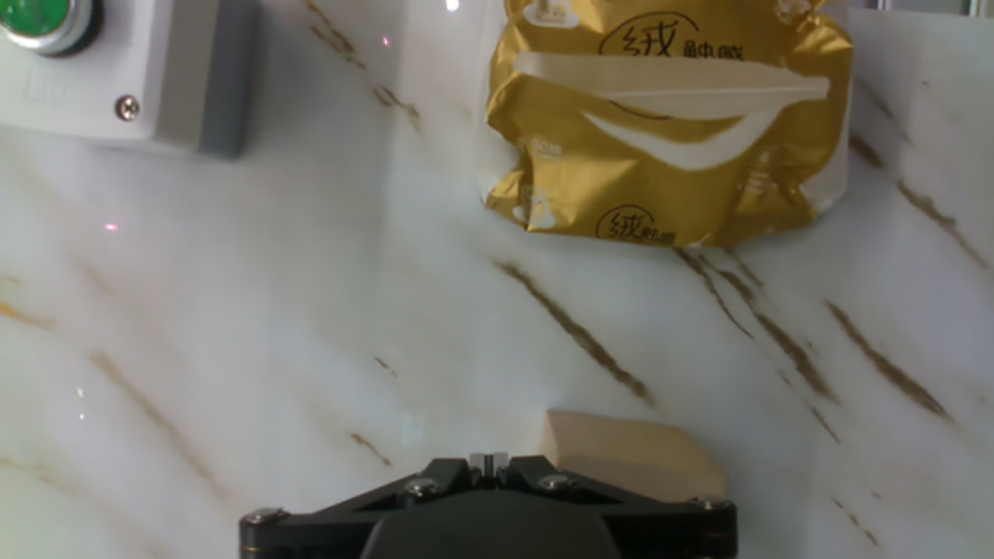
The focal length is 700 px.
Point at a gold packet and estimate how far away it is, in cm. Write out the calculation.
Location: (668, 101)
Opposite edges: (486, 123), (847, 123)
Apparent span = 847 - 486 = 361 px
Physical span: about 12.7 cm
Distance = focal length * physical span / apparent span = 700 * 12.7 / 361 = 24.6 cm
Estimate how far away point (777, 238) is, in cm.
29.6
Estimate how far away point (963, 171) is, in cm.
29.5
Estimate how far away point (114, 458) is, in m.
0.299
